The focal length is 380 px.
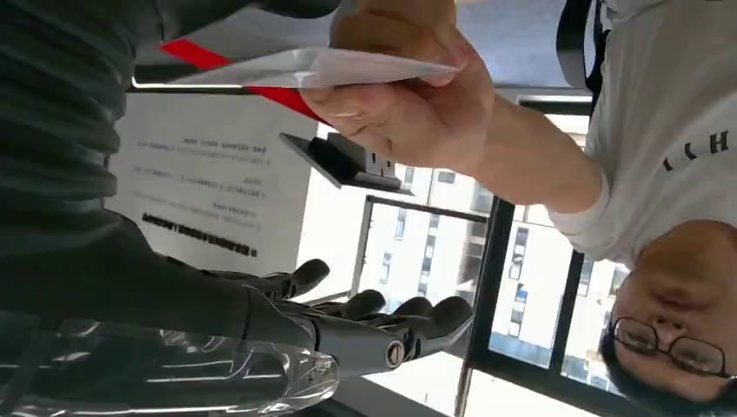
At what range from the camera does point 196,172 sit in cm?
381.2

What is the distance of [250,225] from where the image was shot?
343.8 centimetres

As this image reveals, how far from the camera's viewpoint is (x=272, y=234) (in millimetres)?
3316

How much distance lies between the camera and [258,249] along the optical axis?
338.3cm

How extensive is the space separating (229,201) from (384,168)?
2696 mm

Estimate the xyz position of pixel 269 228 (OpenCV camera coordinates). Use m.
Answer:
(-0.879, 0.148, 3.333)

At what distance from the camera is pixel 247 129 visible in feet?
11.526

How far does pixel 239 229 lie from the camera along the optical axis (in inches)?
137.58

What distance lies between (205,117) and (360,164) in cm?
316.6

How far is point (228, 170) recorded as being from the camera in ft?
11.826

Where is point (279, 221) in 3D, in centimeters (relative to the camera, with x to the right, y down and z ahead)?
(-78.5, 9.3, 329.2)

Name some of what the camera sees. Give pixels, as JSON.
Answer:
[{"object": "card", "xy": [313, 68]}]

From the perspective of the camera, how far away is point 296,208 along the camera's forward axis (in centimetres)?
322.1
